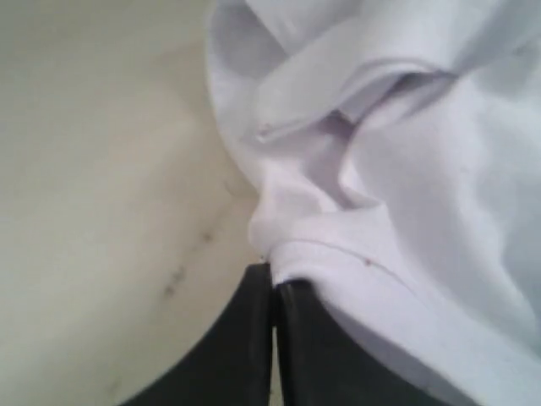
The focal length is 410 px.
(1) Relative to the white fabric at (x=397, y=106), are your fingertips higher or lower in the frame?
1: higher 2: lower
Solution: 2
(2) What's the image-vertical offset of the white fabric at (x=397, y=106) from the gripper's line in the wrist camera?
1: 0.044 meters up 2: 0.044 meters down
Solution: 1
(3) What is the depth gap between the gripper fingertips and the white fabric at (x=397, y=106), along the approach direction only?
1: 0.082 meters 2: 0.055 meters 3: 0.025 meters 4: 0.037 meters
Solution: 2
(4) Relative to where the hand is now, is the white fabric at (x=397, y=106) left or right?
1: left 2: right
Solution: 2
